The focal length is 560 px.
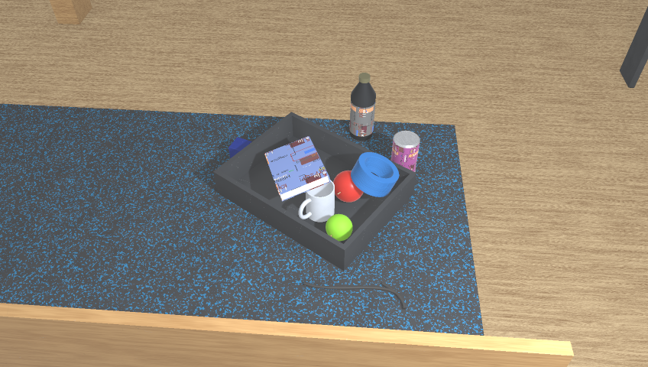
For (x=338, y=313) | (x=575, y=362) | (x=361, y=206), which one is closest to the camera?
(x=338, y=313)

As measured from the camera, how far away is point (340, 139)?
145.1 centimetres

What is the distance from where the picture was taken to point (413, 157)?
4.572 ft

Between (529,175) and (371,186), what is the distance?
1773 millimetres

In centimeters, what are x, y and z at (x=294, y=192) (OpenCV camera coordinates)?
(-6.8, 2.0, 129.1)

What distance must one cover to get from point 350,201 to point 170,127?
601mm

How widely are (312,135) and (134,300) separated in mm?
625

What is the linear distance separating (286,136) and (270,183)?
0.557 ft

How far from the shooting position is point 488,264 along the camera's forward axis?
2422 mm

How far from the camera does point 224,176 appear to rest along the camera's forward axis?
4.446ft

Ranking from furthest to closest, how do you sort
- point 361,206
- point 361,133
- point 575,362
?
point 575,362 → point 361,133 → point 361,206

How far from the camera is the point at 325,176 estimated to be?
1.29 metres

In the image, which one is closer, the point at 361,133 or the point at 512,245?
the point at 361,133

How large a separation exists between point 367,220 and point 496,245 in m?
1.43

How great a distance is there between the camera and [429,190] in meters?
1.42

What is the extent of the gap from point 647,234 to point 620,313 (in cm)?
49.6

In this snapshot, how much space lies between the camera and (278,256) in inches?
50.25

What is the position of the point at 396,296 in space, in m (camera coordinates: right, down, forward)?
(0.158, 0.243, 1.200)

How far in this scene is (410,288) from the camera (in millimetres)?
1214

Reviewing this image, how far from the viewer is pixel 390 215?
1.34 m

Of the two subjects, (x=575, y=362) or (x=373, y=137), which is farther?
(x=575, y=362)

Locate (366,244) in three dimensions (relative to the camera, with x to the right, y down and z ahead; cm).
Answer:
(9.9, 14.1, 129.1)

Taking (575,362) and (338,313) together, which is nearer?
(338,313)
